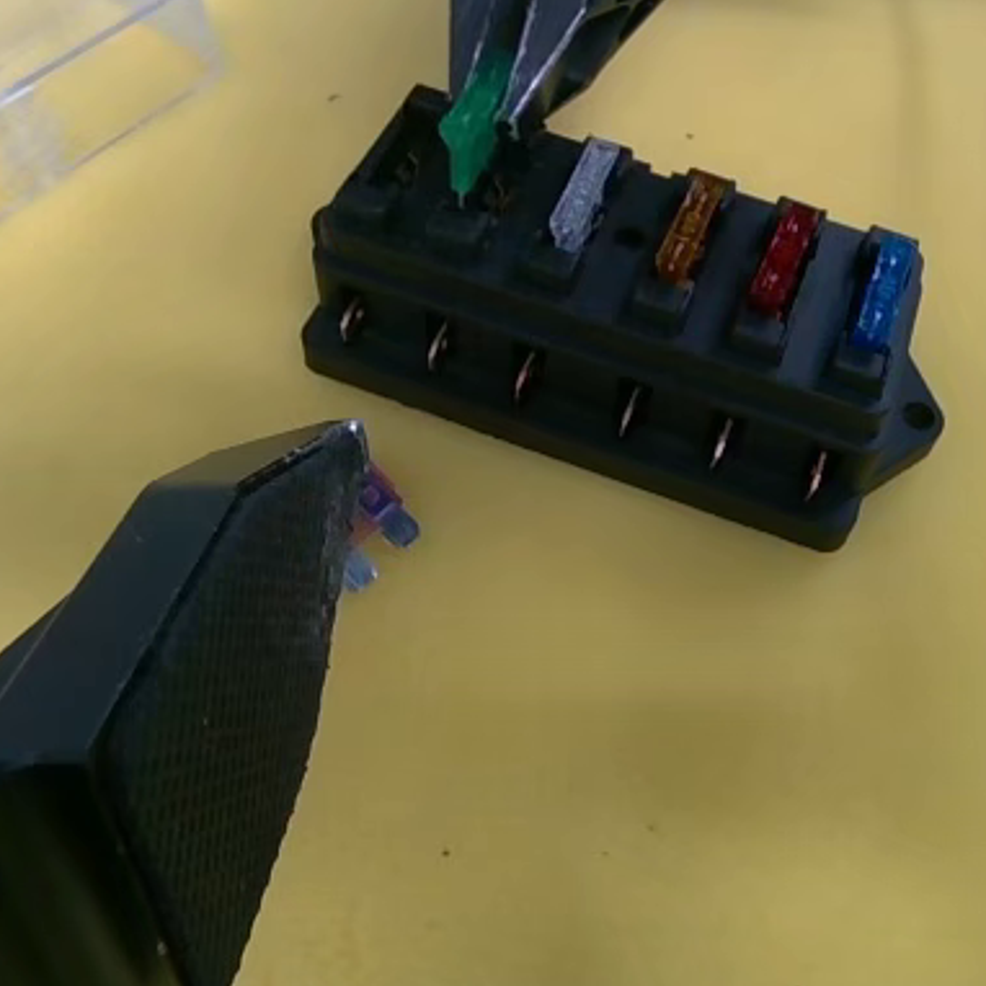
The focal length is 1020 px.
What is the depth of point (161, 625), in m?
0.063
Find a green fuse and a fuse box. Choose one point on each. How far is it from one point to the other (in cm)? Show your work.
Green fuse: pixel (471, 120), depth ≈ 15.1 cm
Fuse box: pixel (695, 339), depth ≈ 15.7 cm
Gap across the image ≈ 4.7 cm
Depth gap = 15.7 − 15.1 = 0.6 cm
Straight-line distance = √(gap across the image² + depth gap²) = √(4.7² + 0.6²) = 4.7 cm
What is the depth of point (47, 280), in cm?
18.0
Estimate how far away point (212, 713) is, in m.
0.067
